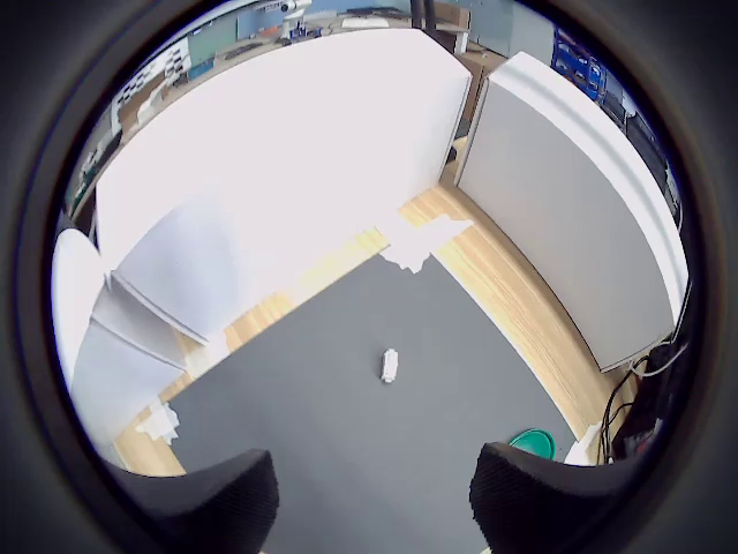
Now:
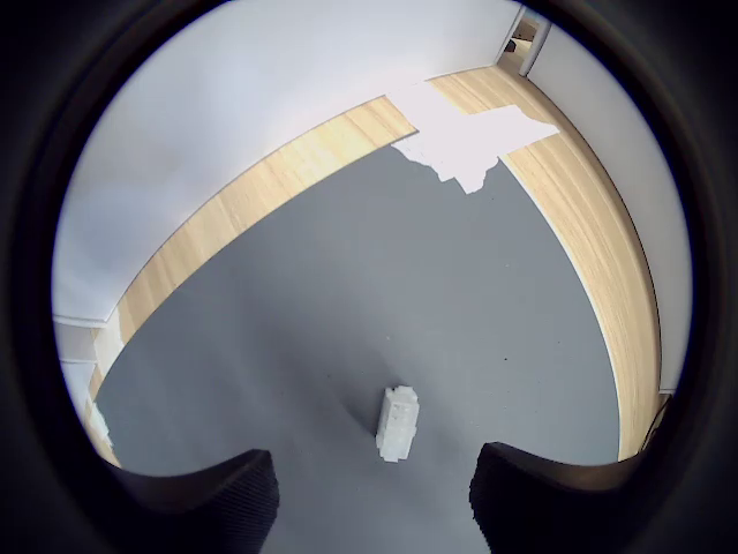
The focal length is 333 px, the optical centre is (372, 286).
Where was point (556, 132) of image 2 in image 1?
[471, 224]
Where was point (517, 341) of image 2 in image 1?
[442, 335]
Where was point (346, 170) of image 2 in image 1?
[359, 267]
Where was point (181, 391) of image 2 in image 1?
[279, 371]
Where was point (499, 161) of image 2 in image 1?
[431, 254]
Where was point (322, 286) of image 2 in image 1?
[353, 317]
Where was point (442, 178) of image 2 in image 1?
[402, 267]
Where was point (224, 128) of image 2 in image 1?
[307, 245]
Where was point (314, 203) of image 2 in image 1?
[346, 283]
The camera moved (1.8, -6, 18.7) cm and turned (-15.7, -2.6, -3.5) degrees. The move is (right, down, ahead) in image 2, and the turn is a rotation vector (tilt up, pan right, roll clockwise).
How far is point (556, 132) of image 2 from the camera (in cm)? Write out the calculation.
In image 1: (471, 224)
Lens distortion: too large to triangulate
Estimated depth ≈ 15.7 cm
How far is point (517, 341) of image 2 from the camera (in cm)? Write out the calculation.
In image 1: (442, 335)
Lens distortion: too large to triangulate
Estimated depth ≈ 13.3 cm
